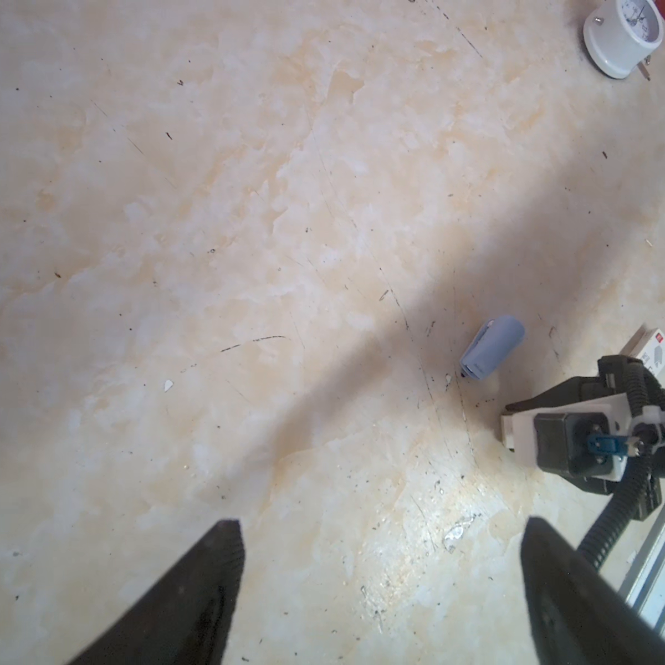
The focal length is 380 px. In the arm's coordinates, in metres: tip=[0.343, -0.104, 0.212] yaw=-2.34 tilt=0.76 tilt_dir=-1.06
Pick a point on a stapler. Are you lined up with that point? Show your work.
Stapler: pixel (493, 355)
Spot straight below the gripper: (306, 470)
Error right in the image ≈ 0.150 m
Error up in the image ≈ 0.085 m
Image right, in the arm's axes = (cos(yaw), sin(yaw)) = (cos(-2.34), sin(-2.34)) = (-0.696, -0.718)
Image up, in the arm's axes = (-sin(yaw), cos(yaw)) = (0.718, -0.696)
Move = error right × image right + error up × image up = 0.150 × (-0.696, -0.718) + 0.085 × (0.718, -0.696) = (-0.043, -0.167) m
New position = tip + move = (0.343, -0.104) + (-0.043, -0.167) = (0.300, -0.271) m
Length of the move = √((-0.043)² + (-0.167)²) = 0.172 m
Lined up (within 0.02 m)? 0.172 ≥ 0.02, so no
